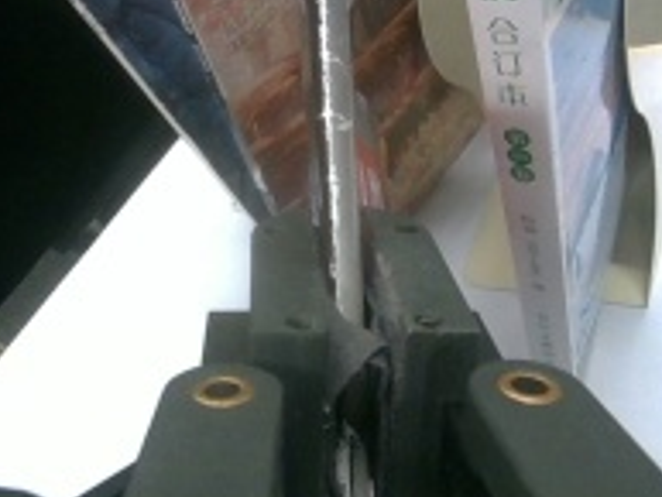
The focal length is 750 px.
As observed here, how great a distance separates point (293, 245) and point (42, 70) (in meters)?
1.30

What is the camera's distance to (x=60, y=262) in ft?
4.65

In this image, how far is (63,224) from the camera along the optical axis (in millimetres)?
1399

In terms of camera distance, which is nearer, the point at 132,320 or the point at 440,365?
the point at 440,365

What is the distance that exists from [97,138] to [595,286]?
4.137 ft

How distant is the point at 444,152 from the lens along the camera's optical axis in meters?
0.41

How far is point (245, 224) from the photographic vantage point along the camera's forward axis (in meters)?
0.46

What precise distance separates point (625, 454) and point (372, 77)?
0.26m

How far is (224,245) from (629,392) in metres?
0.24

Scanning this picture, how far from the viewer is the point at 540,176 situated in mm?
211

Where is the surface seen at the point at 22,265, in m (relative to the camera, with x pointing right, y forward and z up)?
(-0.576, 1.347, -0.032)

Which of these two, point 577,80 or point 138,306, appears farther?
point 138,306

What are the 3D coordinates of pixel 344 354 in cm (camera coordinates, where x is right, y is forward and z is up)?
(0.1, 8.8, -1.2)

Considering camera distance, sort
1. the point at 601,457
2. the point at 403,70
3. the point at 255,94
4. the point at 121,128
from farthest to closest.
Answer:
the point at 121,128
the point at 403,70
the point at 255,94
the point at 601,457

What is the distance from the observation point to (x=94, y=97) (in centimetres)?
137.5

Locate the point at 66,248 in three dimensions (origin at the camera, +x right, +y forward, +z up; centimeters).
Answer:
(-52.0, 142.7, 0.0)

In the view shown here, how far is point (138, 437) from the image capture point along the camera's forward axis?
1.258ft

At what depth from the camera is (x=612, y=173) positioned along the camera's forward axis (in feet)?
0.91

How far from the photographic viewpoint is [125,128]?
57.39 inches

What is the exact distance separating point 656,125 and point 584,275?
15.4 cm

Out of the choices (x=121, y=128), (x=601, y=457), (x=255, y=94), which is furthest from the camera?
(x=121, y=128)

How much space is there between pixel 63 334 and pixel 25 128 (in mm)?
933

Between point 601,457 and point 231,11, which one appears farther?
point 231,11
